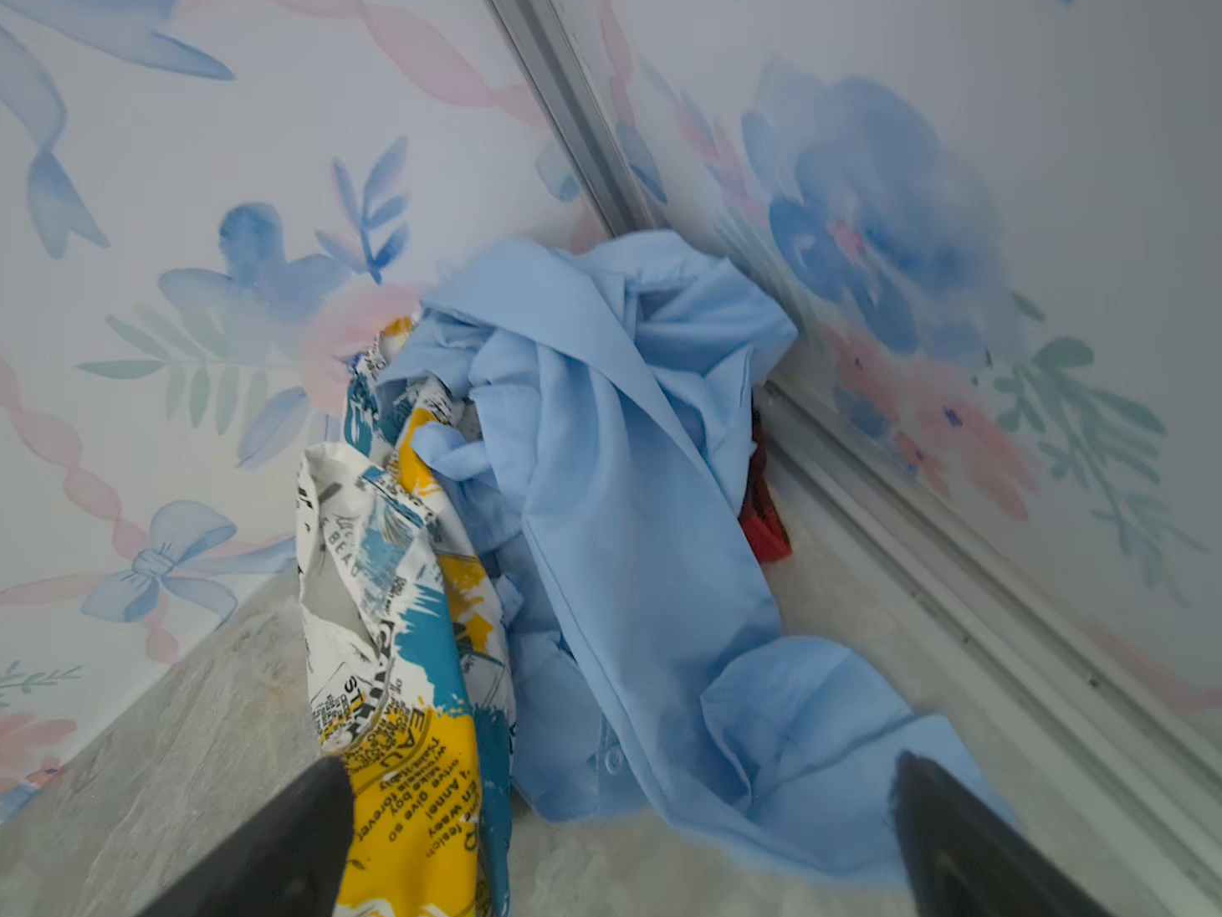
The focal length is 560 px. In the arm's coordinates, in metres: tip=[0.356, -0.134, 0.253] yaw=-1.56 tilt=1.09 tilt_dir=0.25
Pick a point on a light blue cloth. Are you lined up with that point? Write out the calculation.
Light blue cloth: pixel (627, 487)
Going straight down, the gripper lands at: (817, 827)
Gap right in the image ≈ -0.058 m
Gap up in the image ≈ 0.139 m
Image right, in the arm's axes = (cos(yaw), sin(yaw)) = (cos(-1.56), sin(-1.56)) = (0.011, -1.000)
Image up, in the arm's axes = (-sin(yaw), cos(yaw)) = (1.000, 0.011)
Move = gap right * image right + gap up * image up = -0.058 * (0.011, -1.000) + 0.139 * (1.000, 0.011) = (0.138, 0.060) m
Target = tip + move = (0.356, -0.134) + (0.138, 0.060) = (0.494, -0.074) m
Distance to move = sqrt(0.138^2 + 0.060^2) = 0.150 m
Lined up (within 0.02 m)? 0.150 >= 0.02, so no
